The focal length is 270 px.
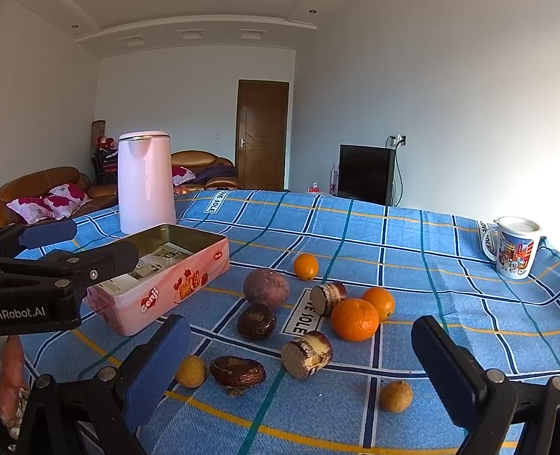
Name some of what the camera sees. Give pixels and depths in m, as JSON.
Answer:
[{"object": "wrinkled dark fruit", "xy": [238, 371], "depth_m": 0.169}, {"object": "blue checked tablecloth", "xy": [493, 332], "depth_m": 0.216}, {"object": "small yellow fruit", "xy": [190, 371], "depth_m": 0.174}, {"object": "mug", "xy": [515, 247], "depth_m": 0.324}, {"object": "round purple fruit", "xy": [266, 287], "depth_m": 0.268}, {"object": "large orange", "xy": [355, 319], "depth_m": 0.227}]

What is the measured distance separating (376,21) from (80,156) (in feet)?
14.19

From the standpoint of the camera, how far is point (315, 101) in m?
3.31

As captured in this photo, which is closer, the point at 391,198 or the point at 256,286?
the point at 256,286

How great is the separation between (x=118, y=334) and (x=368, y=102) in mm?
2404

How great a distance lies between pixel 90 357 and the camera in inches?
7.28

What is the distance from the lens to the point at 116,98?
3.55 meters

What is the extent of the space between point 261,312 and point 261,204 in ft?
1.26

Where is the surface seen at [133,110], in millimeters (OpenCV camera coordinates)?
(-2506, -1975, 3702)

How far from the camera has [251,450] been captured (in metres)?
0.13

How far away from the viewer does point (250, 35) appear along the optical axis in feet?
11.37

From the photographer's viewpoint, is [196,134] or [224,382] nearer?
[224,382]

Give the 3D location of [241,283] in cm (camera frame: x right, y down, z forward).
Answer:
(-5.1, 7.3, 34.2)

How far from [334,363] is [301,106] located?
4.24 m

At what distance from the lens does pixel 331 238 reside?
0.51 metres

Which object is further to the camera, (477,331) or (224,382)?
(477,331)

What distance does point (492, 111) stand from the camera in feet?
3.03

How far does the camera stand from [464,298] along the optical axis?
28.5 cm
